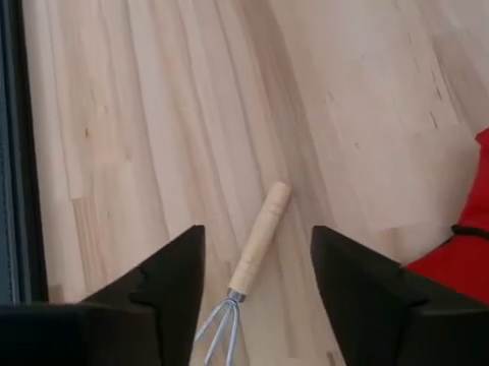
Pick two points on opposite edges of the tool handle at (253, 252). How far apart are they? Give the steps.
True size ≈ 9.0 cm
Edges: (237, 292), (283, 184)
Size in pixels = √((283 - 237)² + (292 - 184)²) = 117 px
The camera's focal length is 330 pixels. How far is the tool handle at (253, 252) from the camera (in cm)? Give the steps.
Distance = focal length × true size / size in pixels = 330 × 9.0 / 117 = 25.4 cm
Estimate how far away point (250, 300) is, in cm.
26.4
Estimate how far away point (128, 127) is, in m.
0.32
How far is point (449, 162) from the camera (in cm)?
24.5
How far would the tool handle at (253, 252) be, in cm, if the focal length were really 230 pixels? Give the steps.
Distance = focal length × true size / size in pixels = 230 × 9.0 / 117 = 17.7 cm
